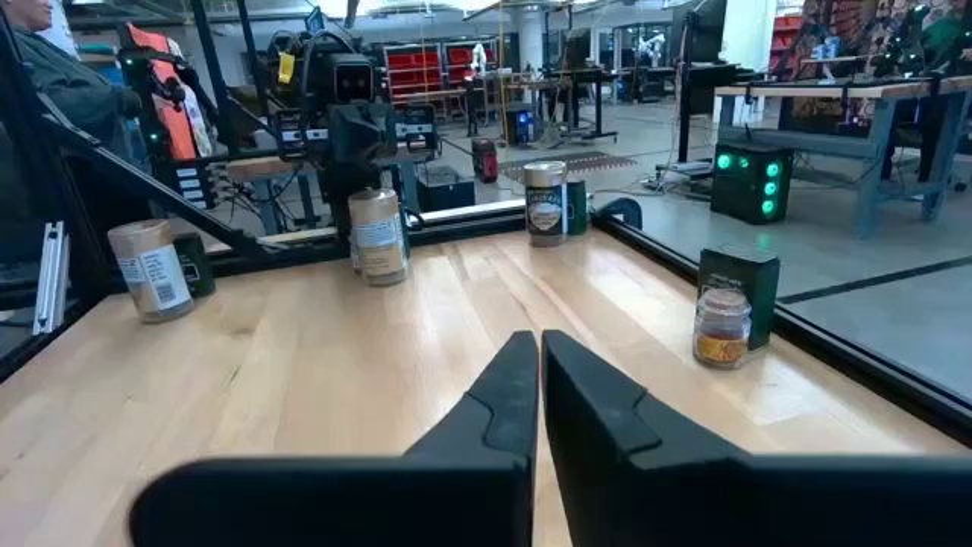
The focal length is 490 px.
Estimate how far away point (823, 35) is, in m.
3.466
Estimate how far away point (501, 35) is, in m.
4.870
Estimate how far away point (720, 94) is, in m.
3.651
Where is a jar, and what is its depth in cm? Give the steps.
Pixel: (723, 325)
Edge pixels: (718, 366), (727, 289)
Apparent span = sqrt((727 - 718)^2 + (366 - 289)^2) = 78 px
Physical span ≈ 6.2 cm
Distance from the camera = focal length * physical span / apparent span = 490 * 6.2 / 78 = 38.9 cm
